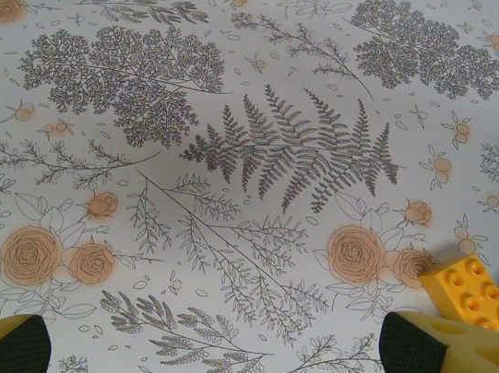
Question: Is the orange-yellow brick positioned less than 0.4 meters from the arm's fingertips?
Answer: Yep

